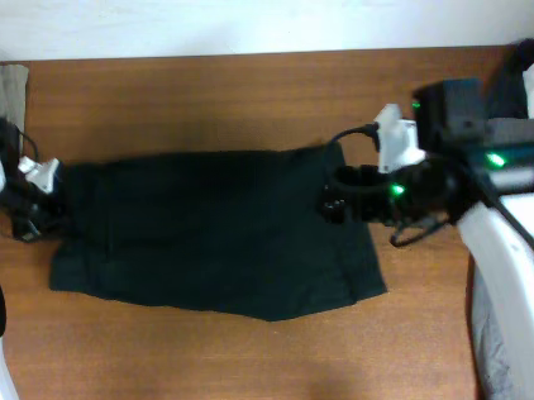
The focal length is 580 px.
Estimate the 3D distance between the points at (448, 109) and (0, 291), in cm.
47.0
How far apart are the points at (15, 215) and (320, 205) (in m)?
0.426
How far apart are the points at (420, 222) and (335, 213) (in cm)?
9.9
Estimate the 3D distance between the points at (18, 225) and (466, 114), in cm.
63.5
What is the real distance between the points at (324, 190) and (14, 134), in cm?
44.9
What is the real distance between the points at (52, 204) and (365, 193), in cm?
45.6
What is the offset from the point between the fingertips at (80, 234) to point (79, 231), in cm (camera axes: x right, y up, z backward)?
0.0, 0.6, 0.9
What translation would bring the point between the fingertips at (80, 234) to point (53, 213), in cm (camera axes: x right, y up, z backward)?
-1.9, 3.3, 9.6
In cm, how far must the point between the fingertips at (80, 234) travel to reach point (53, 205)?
10.4
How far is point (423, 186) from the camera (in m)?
0.578
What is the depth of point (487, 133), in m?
0.539
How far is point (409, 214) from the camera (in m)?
0.619
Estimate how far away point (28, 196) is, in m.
0.814
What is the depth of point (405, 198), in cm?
60.5
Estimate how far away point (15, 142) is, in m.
0.831
